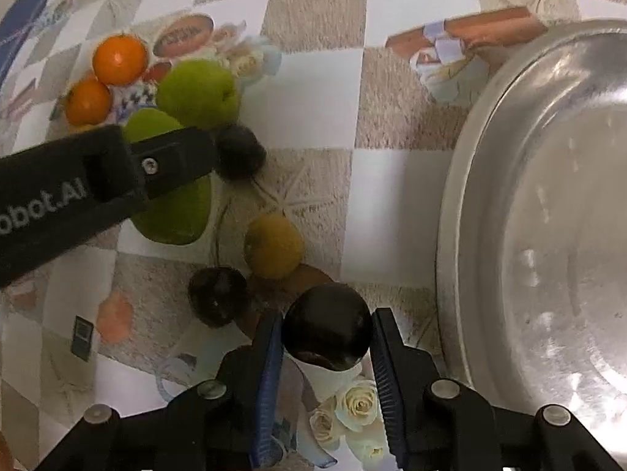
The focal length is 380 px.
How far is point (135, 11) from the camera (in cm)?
26.1
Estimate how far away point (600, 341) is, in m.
0.12
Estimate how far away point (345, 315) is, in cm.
11.9
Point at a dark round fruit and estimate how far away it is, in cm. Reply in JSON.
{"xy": [329, 323], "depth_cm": 11.7}
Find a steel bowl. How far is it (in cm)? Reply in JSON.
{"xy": [624, 245], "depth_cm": 12.8}
